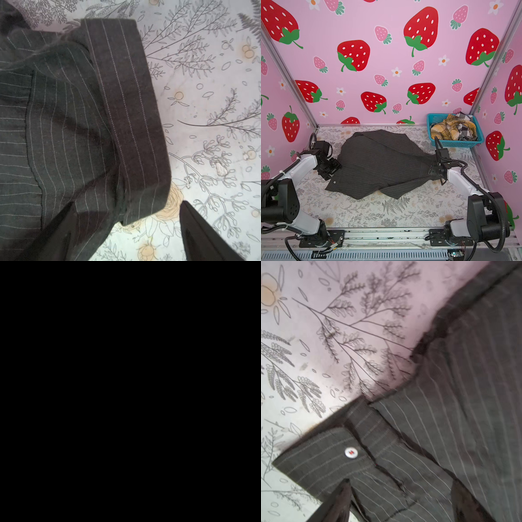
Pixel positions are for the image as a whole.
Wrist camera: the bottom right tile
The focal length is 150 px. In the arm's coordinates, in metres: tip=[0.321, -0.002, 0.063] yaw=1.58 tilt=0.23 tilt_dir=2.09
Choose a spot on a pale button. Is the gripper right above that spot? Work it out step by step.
Pale button: pixel (351, 452)
Spot straight below the gripper: (390, 440)
Gap right in the image ≈ -0.035 m
Gap up in the image ≈ -0.008 m
Image right, in the arm's axes = (cos(yaw), sin(yaw)) = (cos(1.58), sin(1.58)) = (-0.009, 1.000)
Image up, in the arm's axes = (-sin(yaw), cos(yaw)) = (-1.000, -0.009)
Move = gap right · image right + gap up · image up = -0.035 · (-0.009, 1.000) + (-0.008) · (-1.000, -0.009) = (0.008, -0.035) m
Goal = tip + move = (0.321, -0.002) + (0.008, -0.035) = (0.329, -0.037) m
Distance to move = √(0.008² + (-0.035)²) = 0.036 m
Lined up (within 0.02 m)? 0.036 ≥ 0.02, so no
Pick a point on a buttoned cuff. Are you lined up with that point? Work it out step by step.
Buttoned cuff: pixel (322, 460)
Spot straight below the gripper: (390, 440)
Gap right in the image ≈ -0.061 m
Gap up in the image ≈ -0.012 m
Image right, in the arm's axes = (cos(yaw), sin(yaw)) = (cos(1.58), sin(1.58)) = (-0.009, 1.000)
Image up, in the arm's axes = (-sin(yaw), cos(yaw)) = (-1.000, -0.009)
Move = gap right · image right + gap up · image up = -0.061 · (-0.009, 1.000) + (-0.012) · (-1.000, -0.009) = (0.013, -0.061) m
Goal = tip + move = (0.321, -0.002) + (0.013, -0.061) = (0.334, -0.063) m
Distance to move = √(0.013² + (-0.061)²) = 0.062 m
Lined up (within 0.02 m)? 0.062 ≥ 0.02, so no
